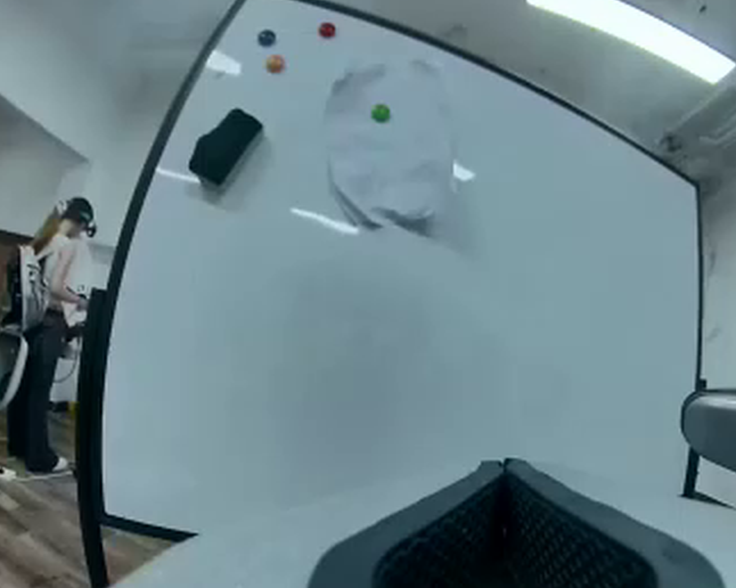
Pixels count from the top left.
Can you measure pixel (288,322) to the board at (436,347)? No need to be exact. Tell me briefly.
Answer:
approx 23cm
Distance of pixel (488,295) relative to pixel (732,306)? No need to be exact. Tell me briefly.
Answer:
~287cm
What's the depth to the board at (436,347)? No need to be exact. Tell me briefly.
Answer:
About 55cm.
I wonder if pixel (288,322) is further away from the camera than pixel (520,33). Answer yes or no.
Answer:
no
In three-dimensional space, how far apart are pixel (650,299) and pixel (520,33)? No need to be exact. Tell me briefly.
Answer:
That's roughly 232cm.
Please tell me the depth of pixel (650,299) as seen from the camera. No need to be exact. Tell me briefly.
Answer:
Approximately 62cm.
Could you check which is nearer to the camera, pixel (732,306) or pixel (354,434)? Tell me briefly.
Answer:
The nearer one is pixel (354,434).
